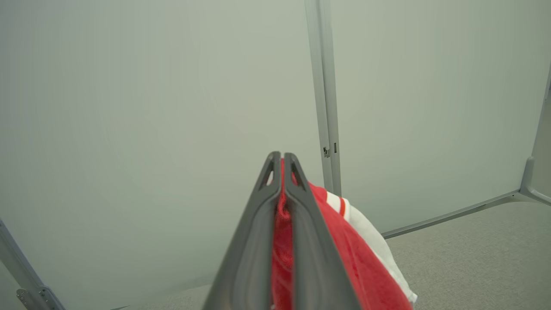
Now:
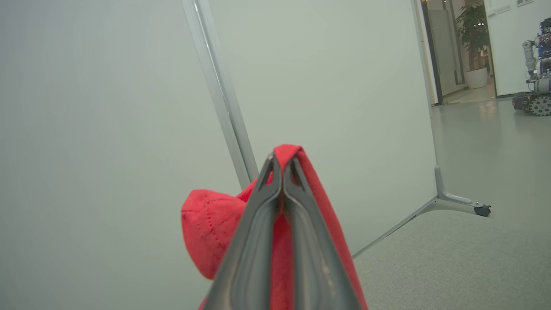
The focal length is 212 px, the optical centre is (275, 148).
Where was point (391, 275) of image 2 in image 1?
[476, 254]
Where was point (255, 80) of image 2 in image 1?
[352, 23]
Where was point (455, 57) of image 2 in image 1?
out of view
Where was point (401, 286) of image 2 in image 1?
[487, 266]
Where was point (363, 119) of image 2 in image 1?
[463, 87]
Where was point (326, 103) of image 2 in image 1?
[425, 62]
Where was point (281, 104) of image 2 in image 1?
[375, 56]
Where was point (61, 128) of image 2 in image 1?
[165, 54]
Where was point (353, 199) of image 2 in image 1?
[424, 174]
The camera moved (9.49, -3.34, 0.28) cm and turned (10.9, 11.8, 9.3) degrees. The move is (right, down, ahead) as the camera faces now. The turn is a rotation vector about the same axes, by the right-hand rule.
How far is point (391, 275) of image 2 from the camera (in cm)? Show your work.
Match in image 1: (476, 254)
Lens distortion: too large to triangulate
Estimated depth ~ 38.7 cm
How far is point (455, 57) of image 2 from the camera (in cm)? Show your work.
Match in image 1: out of view, so can't triangulate
Estimated depth ~ 327.4 cm
